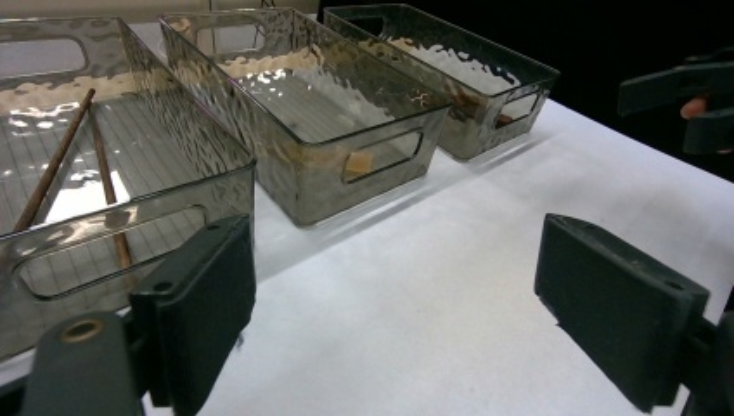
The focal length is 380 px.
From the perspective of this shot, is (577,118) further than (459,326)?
Yes

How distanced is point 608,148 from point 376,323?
41.9 centimetres

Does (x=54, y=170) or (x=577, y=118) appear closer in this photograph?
(x=54, y=170)

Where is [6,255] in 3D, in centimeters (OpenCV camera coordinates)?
(-15.0, 2.0, 15.5)

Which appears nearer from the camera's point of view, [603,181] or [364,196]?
[364,196]

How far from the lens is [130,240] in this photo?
250mm

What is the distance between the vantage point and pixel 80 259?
0.765 feet

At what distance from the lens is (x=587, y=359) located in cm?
24.3

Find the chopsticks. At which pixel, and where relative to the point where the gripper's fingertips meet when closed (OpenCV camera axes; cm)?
[106,174], offset (-21.1, -3.4, 17.5)

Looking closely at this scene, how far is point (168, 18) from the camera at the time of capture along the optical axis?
37.4 cm

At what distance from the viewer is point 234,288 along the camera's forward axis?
0.083m

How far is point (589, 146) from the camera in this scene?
18.84 inches

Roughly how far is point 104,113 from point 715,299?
56.0 cm

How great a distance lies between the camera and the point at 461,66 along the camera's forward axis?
0.523 metres

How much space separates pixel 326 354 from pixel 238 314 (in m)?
0.146

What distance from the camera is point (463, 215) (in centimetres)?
33.3

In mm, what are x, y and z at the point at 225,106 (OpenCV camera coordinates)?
(-118, -85, 312)

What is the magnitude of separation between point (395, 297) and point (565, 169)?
0.285 metres
